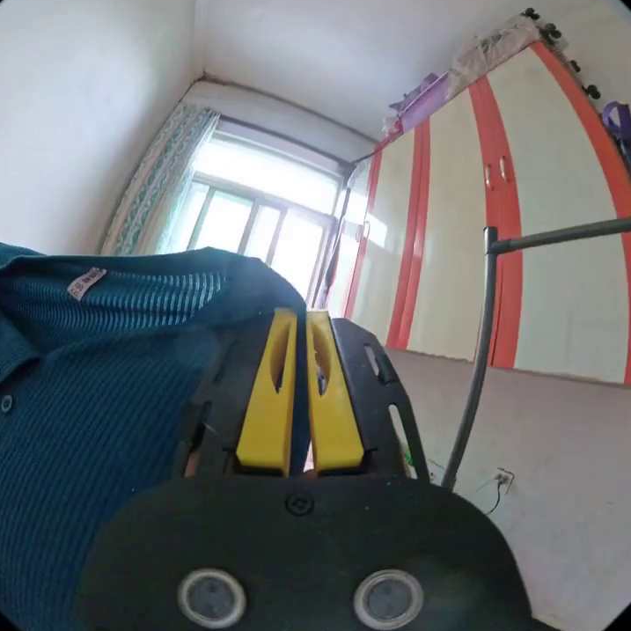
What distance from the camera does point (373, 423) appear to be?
0.222 ft

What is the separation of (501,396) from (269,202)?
2.574 m

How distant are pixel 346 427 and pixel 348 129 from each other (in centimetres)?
299.2

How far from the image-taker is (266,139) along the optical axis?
88.18 inches

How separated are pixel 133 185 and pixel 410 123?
241.5 cm

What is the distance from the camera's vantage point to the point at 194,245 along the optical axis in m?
2.195

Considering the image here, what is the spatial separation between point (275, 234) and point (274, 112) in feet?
4.451

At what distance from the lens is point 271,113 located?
2.068 m

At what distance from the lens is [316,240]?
2643mm

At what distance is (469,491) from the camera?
2.638 ft

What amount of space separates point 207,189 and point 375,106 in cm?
186.2

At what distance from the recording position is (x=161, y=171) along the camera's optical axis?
5.948 ft

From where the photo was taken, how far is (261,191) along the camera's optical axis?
94.70 inches

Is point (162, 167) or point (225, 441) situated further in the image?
point (162, 167)

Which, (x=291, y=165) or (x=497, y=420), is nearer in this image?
(x=497, y=420)

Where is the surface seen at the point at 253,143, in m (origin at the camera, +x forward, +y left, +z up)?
(2.251, 0.658, 1.860)

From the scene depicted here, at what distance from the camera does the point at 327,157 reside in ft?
7.917

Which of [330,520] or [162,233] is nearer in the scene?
[330,520]

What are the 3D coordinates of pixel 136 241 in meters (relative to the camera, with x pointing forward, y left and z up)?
(1.747, 1.545, 0.644)

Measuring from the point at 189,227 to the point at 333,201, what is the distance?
1.596m

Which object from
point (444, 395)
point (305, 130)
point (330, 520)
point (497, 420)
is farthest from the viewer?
point (305, 130)

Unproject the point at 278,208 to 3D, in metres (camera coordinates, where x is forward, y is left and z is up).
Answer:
(2.499, 0.395, 1.160)

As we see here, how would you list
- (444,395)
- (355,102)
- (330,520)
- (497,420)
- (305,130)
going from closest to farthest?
(330,520)
(497,420)
(444,395)
(355,102)
(305,130)
